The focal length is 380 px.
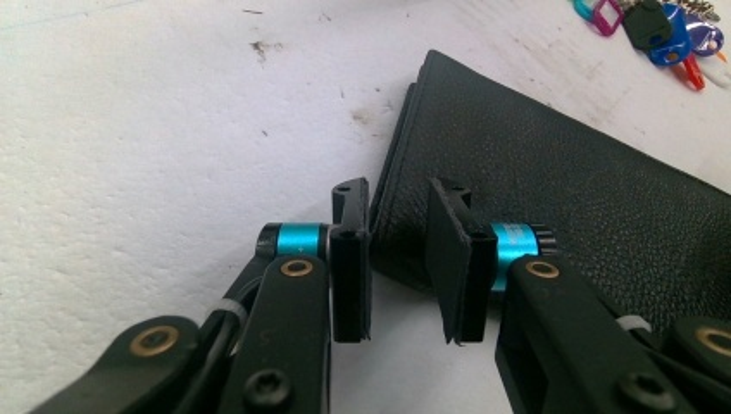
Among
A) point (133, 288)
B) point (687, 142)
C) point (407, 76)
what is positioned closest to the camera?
point (133, 288)

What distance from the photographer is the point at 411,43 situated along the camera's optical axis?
0.603ft

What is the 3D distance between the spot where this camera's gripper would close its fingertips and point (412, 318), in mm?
28

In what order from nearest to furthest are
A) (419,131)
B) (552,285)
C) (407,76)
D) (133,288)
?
(552,285) → (133,288) → (419,131) → (407,76)

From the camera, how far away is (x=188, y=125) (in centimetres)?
12.6

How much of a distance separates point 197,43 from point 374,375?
0.446 ft

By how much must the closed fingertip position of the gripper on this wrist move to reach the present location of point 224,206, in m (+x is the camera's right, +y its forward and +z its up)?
(-0.053, 0.003, 0.008)

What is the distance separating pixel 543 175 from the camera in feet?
0.518

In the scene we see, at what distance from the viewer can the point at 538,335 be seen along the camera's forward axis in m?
0.059

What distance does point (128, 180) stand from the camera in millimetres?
112

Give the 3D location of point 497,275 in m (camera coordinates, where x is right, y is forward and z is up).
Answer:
(0.028, 0.079, -0.014)

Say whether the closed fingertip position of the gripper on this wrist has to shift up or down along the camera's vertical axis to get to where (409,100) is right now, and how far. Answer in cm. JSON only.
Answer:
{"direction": "up", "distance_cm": 5.2}

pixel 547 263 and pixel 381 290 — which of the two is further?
pixel 381 290

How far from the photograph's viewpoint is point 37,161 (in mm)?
107

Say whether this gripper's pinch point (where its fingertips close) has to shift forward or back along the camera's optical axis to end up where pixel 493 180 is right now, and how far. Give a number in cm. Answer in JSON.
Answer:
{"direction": "forward", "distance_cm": 3.0}

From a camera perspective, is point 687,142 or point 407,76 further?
point 687,142

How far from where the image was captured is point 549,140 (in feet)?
0.560

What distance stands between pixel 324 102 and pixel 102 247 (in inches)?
3.55

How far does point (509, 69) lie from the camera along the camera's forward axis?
7.81 inches

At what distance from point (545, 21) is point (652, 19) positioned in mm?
83

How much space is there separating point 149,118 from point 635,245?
0.185 meters

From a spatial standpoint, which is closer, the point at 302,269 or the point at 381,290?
the point at 302,269

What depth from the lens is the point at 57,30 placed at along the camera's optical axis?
0.129 m

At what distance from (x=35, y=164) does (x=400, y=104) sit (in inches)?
5.00

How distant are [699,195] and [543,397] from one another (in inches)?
6.95

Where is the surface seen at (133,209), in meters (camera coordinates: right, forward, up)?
(-0.067, 0.108, -0.001)

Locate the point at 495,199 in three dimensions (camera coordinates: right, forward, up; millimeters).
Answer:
(47, 136, 3)
